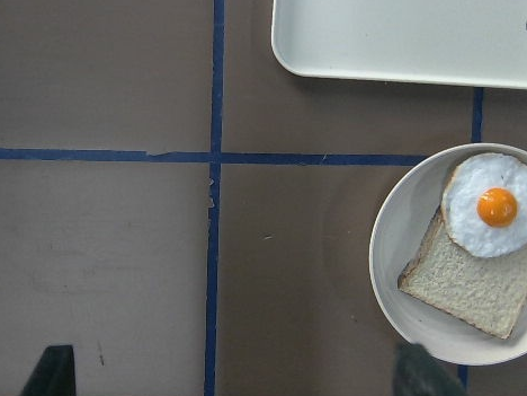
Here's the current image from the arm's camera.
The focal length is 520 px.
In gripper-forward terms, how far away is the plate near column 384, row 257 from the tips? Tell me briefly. About 12.2 in.
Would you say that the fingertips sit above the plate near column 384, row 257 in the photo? No.
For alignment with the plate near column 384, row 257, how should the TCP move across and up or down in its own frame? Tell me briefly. It's 6.4 in right and 2.2 in down.
